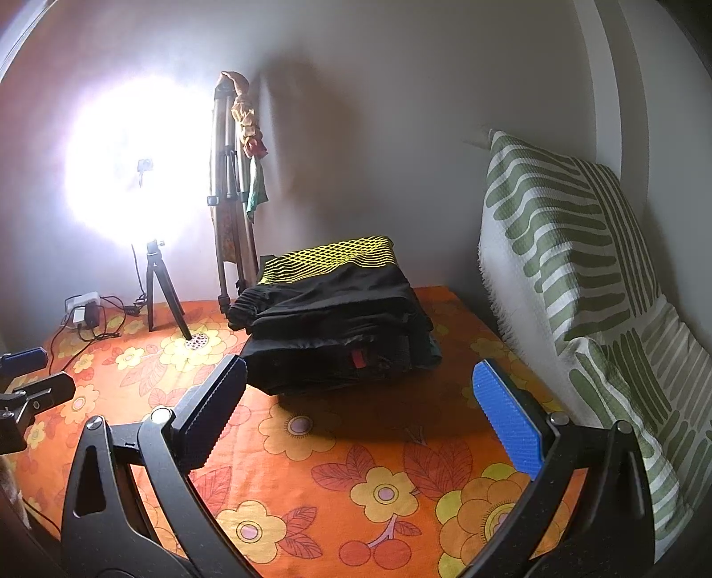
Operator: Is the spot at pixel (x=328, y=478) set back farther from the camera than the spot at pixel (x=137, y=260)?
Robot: no
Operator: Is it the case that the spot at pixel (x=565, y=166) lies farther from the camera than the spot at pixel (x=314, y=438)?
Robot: yes
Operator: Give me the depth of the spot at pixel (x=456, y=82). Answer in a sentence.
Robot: The depth is 485 millimetres.
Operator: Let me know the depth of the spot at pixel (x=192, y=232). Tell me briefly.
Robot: 536 millimetres.
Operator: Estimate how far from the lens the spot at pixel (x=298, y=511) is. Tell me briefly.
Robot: 191 millimetres.
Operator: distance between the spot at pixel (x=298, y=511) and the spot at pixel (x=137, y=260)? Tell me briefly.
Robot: Somewhere around 644 millimetres.
